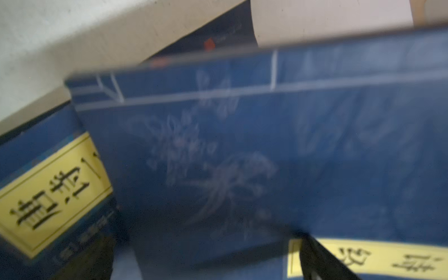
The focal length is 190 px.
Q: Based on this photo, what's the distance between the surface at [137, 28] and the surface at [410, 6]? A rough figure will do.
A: 46 centimetres.
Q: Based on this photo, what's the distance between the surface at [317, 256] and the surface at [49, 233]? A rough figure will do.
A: 12 centimetres.
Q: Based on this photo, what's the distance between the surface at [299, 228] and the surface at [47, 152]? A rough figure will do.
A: 13 centimetres.
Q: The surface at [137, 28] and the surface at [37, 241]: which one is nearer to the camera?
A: The surface at [37, 241].
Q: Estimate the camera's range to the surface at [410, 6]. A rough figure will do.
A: 35 centimetres.
